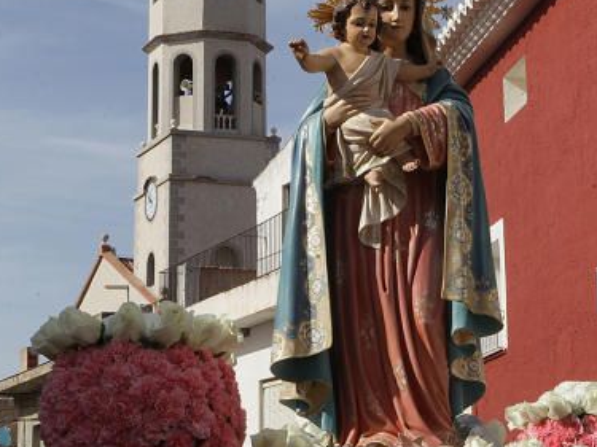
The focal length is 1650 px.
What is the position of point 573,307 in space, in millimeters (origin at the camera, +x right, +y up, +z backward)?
(2123, -650, -12706)

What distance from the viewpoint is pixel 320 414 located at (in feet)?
18.2

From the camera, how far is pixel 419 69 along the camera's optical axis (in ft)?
19.0

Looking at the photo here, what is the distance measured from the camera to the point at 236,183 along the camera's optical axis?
130 feet

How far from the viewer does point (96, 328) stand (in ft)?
14.1

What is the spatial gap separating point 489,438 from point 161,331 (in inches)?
51.0

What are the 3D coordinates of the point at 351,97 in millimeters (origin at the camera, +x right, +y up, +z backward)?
(182, 436, -5703)

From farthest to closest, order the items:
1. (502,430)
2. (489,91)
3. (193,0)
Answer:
(193,0) → (489,91) → (502,430)

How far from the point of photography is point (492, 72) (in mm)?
15317

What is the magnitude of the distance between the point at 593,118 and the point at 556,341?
1.86 metres

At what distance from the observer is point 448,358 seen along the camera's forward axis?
543 cm

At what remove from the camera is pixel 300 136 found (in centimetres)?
581

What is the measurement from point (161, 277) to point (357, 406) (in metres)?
34.5

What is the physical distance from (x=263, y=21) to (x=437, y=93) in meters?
35.6

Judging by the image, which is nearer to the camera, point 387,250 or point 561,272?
point 387,250

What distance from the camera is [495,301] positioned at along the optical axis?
18.0ft

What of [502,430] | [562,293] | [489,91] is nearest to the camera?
[502,430]

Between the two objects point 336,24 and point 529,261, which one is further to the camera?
point 529,261

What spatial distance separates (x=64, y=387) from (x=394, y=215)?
165 centimetres

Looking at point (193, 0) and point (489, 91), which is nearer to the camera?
point (489, 91)

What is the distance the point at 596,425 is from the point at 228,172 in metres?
34.6

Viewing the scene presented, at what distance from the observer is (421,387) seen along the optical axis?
5.34 meters

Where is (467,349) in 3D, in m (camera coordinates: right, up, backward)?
(0.55, -0.41, -5.40)
